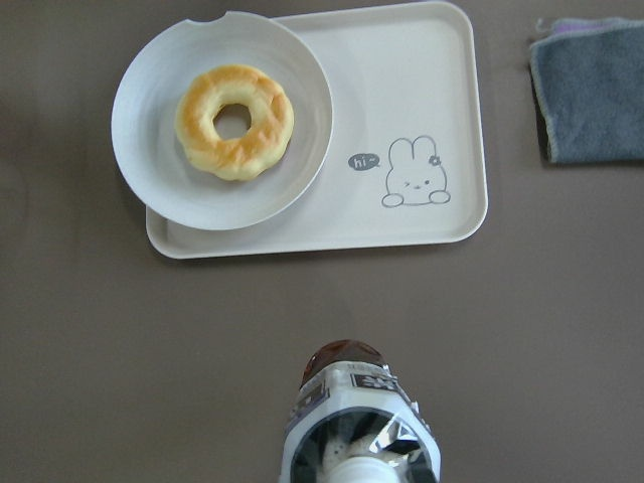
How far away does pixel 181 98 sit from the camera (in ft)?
1.37

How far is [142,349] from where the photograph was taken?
0.43m

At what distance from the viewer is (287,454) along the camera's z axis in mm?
182

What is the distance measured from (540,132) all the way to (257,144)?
251mm

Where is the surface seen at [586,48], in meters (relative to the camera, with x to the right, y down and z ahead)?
(0.230, -0.168, 0.406)

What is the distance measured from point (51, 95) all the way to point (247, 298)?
292 mm

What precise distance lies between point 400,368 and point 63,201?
1.176 feet

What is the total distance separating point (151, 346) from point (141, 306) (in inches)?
1.52

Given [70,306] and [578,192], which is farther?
[70,306]

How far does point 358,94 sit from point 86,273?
12.19 inches

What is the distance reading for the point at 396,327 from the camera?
0.41m

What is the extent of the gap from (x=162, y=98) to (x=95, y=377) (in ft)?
0.88

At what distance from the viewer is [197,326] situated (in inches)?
16.78

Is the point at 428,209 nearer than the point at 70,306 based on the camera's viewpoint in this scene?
Yes

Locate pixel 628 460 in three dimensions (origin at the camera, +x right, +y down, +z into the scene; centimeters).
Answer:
(24.6, 17.8, 37.3)

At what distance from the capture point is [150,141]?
0.43 m

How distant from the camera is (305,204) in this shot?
1.400ft

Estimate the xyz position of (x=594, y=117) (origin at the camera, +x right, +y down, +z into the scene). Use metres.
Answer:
(0.233, -0.106, 0.399)

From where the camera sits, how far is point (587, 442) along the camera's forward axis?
378 mm

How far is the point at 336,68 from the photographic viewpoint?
0.44 metres

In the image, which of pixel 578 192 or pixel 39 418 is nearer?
pixel 578 192
